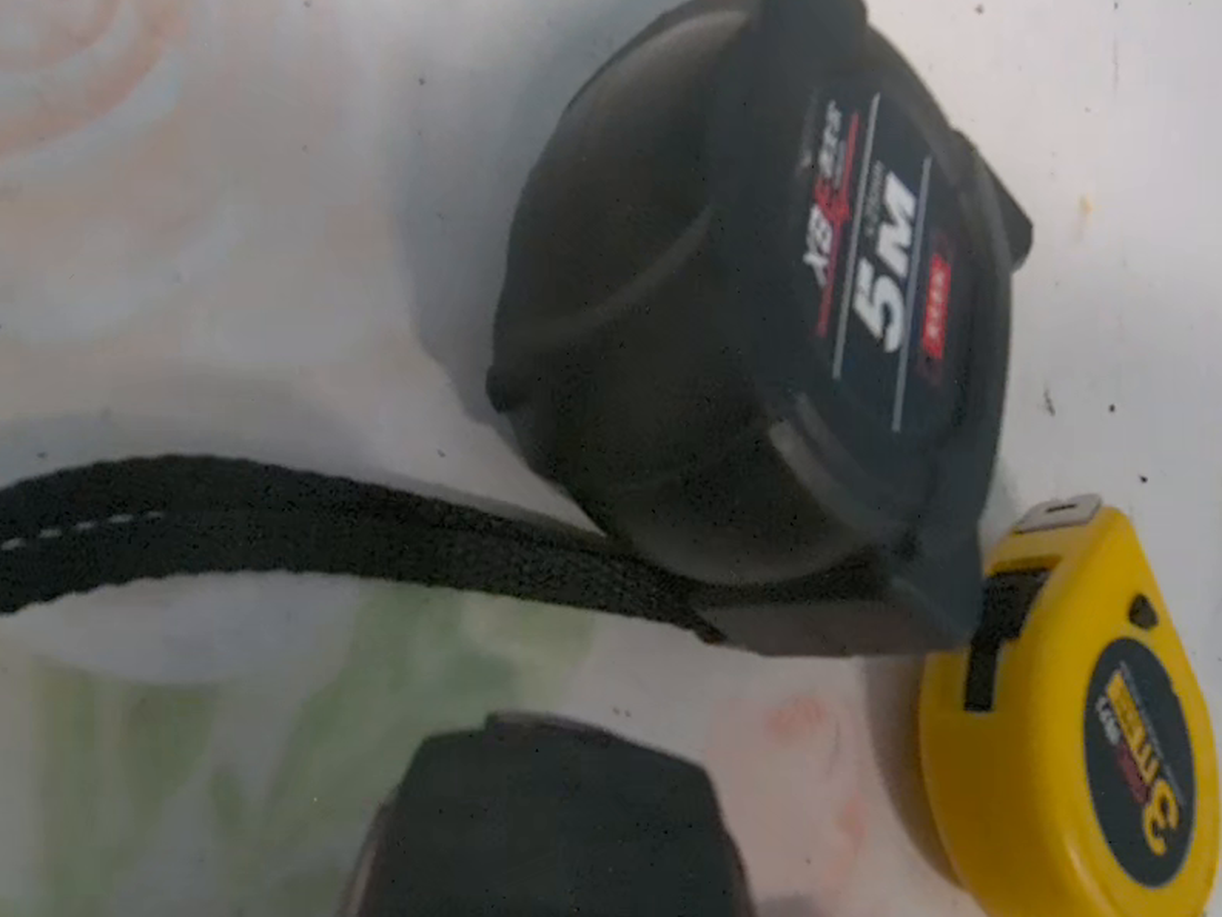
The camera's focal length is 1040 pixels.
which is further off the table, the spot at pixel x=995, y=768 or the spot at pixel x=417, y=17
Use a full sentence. Of the spot at pixel x=995, y=768 and the spot at pixel x=417, y=17, the spot at pixel x=995, y=768 is higher.
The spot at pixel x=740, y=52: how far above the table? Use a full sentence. The spot at pixel x=740, y=52 is 4.2 cm above the table.
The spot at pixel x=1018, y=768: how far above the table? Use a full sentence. The spot at pixel x=1018, y=768 is 2.3 cm above the table.
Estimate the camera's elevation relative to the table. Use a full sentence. The lens's height over the table is 12.0 cm.
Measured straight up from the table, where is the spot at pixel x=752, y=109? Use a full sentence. Measured up from the table, the spot at pixel x=752, y=109 is at 4.3 cm.
